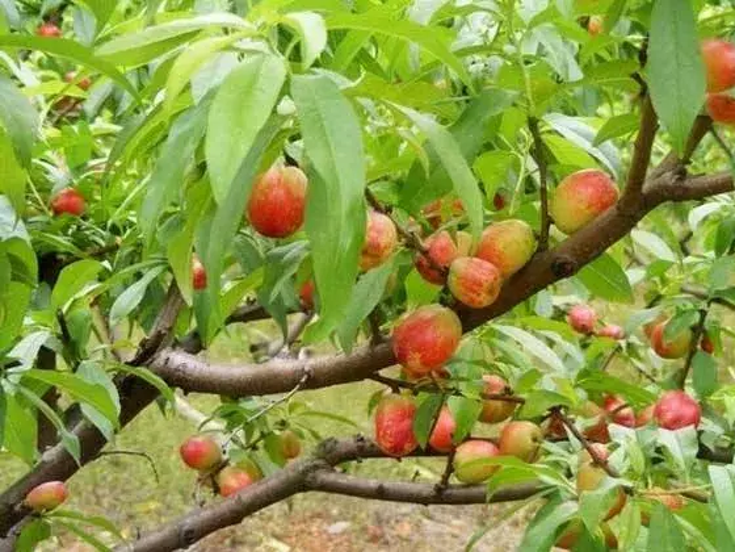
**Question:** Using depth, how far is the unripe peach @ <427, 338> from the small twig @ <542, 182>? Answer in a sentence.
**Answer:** Taking depth into account, the unripe peach @ <427, 338> and the small twig @ <542, 182> are 123 mm apart.

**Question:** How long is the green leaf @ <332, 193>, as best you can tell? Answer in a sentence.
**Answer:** Physically, the green leaf @ <332, 193> is about 119 mm in length.

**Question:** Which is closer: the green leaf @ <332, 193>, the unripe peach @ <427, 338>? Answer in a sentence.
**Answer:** In the comparison between the green leaf @ <332, 193> and the unripe peach @ <427, 338>, the closer to the camera is the green leaf.

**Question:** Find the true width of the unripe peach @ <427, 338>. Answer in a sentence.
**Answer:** A gripper closing on the unripe peach @ <427, 338> needs an opening of about 38 mm.

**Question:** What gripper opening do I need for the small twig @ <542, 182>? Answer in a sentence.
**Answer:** In reality, the small twig @ <542, 182> is 5 mm wide.

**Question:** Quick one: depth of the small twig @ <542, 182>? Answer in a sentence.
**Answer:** From the viewpoint of this photo, the small twig @ <542, 182> is 1056 mm away.

